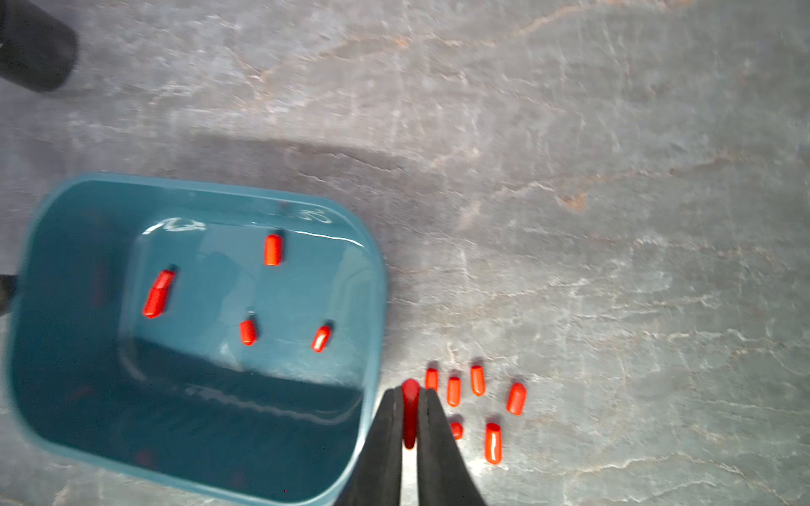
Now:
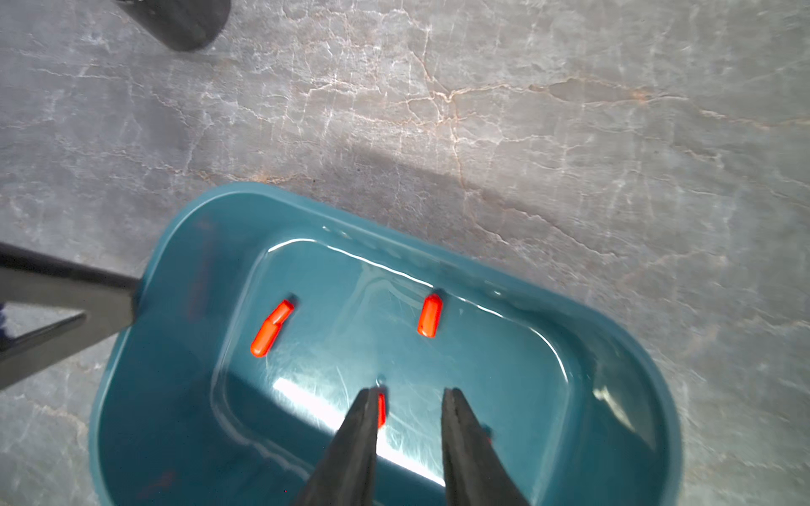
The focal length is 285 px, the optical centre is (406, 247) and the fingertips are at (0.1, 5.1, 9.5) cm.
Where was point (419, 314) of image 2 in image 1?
[264, 251]
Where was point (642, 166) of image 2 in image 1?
[410, 95]
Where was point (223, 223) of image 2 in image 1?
[86, 215]
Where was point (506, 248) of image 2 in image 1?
[323, 185]
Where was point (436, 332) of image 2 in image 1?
[279, 260]
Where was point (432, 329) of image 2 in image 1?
[275, 259]
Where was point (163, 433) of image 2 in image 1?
[74, 385]
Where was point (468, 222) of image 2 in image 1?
[291, 173]
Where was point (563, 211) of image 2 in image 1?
[359, 145]
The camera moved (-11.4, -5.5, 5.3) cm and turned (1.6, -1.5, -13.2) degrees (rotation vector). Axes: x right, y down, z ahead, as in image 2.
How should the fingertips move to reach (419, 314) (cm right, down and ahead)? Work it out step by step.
Match in image 1: (264, 251)
Lens distortion: small
Corrected for the turn = (264, 251) rotated by (-1.6, 1.5, 13.2) degrees = (275, 228)
Parallax in x = 275 - 419 = -144 px
Pixels from centre = 275 - 406 = -131 px
Depth = (focal length · move right - pixels from centre · move ahead) / parallax = (285 · (-11.4) - (-131) · 5.3) / (-144) = (-3249 - (-694.3)) / (-144) = -2554.7 / (-144) = 17.7 cm
Right of the camera ≈ 0.8 cm
Down from the camera ≈ 4.0 cm
From the fingertips = (right, down, depth) - fingertips = (0.8, 4.0, 17.7) - (0.1, 5.1, 9.5) = (0.7, -1.1, 8.2) cm
Would closing now pinch that exact spot? no
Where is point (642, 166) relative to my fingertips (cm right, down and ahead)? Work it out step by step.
Match in image 1: (410, 95)
Lens distortion: small
Corrected for the turn = (410, 95) rotated by (-1.6, 1.5, 13.2) degrees = (451, 110)
Parallax in x = 451 - 642 = -191 px
Pixels from centre = 451 - 406 = 45 px
Depth = (focal length · move right - pixels from centre · move ahead) / parallax = (285 · (-11.4) - 45 · 5.3) / (-191) = (-3249 - 238.5) / (-191) = -3487.5 / (-191) = 18.3 cm
Right of the camera ≈ 15.2 cm
Down from the camera ≈ -4.8 cm
From the fingertips = (right, down, depth) - fingertips = (15.2, -4.8, 18.3) - (0.1, 5.1, 9.5) = (15.1, -9.9, 8.8) cm
Would closing now pinch that exact spot? no
